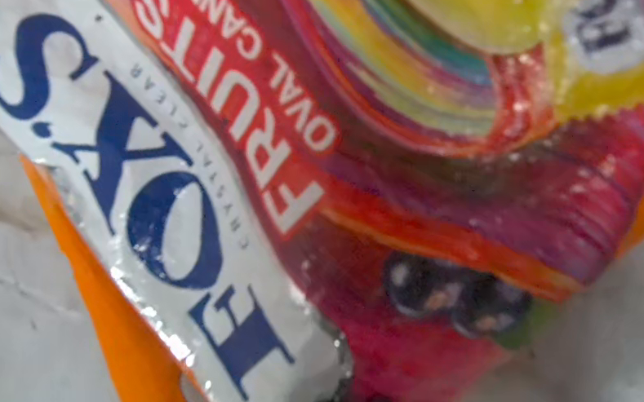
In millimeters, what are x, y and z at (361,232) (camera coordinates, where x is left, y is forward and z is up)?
(-6, 81, -4)

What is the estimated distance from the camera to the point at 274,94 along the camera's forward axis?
8.0cm

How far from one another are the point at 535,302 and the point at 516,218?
0.013 meters

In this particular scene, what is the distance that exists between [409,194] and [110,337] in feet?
0.231

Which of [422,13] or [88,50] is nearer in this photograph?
[422,13]

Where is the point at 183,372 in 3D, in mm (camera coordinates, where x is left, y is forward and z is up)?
(26, 111, -30)

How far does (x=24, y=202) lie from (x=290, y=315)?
0.259ft

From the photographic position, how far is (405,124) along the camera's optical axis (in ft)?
0.247

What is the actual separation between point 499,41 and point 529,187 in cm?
2.0

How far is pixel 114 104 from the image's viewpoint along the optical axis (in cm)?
9.2

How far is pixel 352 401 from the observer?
92 mm

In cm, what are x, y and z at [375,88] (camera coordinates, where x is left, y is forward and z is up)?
(-0.8, 7.5, 1.5)

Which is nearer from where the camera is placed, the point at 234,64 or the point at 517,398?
the point at 234,64

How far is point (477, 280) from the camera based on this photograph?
0.080 meters

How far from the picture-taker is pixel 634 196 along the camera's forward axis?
0.242 ft

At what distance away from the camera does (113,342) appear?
0.379ft

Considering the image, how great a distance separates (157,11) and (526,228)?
0.064m

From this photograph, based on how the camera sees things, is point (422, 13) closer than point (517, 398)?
Yes

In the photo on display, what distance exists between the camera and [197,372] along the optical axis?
3.92 inches

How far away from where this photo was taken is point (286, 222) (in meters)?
0.085

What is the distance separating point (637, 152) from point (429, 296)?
3.4cm
